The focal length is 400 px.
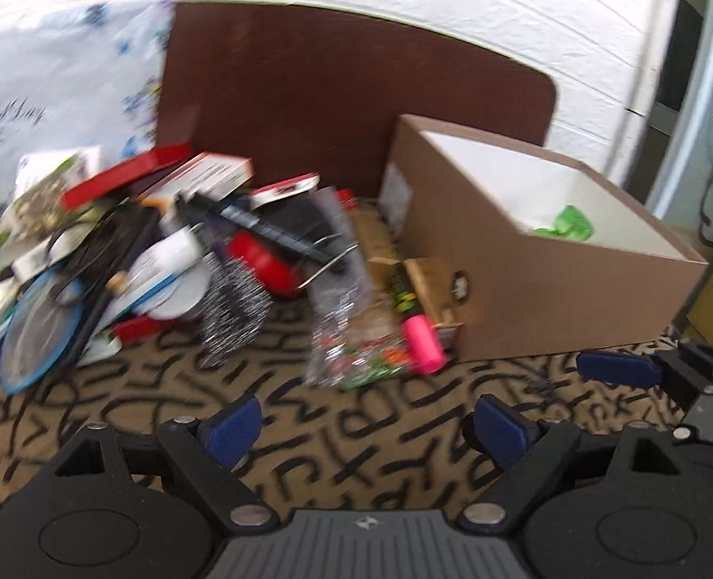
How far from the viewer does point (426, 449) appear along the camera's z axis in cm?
23.4

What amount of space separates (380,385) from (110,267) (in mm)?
206

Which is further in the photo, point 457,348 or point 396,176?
point 396,176

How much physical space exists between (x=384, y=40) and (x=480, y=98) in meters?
0.14

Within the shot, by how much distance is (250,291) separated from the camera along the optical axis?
0.862 ft

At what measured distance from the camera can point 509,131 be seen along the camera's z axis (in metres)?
0.47

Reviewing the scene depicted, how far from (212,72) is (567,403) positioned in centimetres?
47.3

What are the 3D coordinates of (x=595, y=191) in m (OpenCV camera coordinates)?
(0.340, -0.143, 0.481)

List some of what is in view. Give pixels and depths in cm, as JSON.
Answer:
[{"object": "pink highlighter", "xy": [422, 343], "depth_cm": 27.5}, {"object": "brown cardboard box", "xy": [548, 293], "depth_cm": 26.5}, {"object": "dark brown board", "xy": [351, 102], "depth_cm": 41.7}, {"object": "metal scrubber", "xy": [231, 310], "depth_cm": 25.1}]

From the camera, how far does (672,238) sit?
356mm

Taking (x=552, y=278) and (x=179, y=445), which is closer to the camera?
(x=179, y=445)

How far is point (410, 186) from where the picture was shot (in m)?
0.39

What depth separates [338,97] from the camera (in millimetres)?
411

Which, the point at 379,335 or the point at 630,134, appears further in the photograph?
the point at 630,134

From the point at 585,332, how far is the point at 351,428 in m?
0.23

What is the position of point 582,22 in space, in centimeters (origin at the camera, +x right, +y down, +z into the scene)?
(33.7, -40.9, 42.5)

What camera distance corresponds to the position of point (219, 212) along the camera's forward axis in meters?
0.29

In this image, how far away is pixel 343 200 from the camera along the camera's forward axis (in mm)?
450
